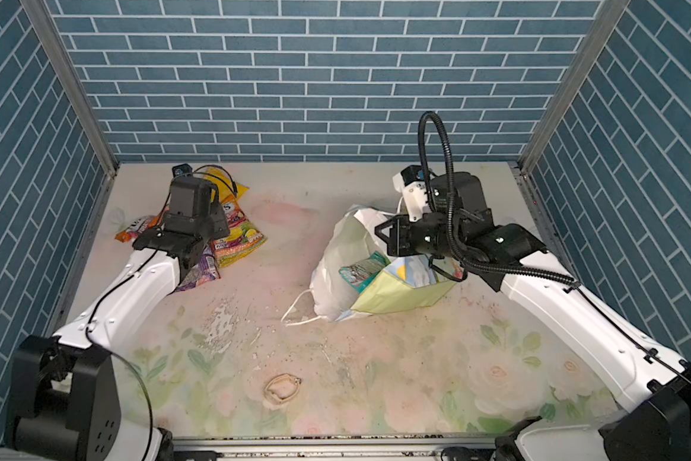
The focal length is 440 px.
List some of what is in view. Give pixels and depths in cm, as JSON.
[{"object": "beige rubber band", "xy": [273, 399], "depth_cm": 82.0}]
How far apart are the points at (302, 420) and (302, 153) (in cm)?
71.0
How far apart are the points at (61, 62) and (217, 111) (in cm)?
37.2
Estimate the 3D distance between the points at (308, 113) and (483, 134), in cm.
49.0
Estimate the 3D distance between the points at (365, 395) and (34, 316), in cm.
71.2
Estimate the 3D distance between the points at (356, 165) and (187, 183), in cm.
68.0
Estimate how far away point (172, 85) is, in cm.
108.6
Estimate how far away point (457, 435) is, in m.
0.82
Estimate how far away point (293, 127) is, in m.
1.19
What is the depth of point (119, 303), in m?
0.51
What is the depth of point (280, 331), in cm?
92.4
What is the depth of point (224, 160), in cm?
128.4
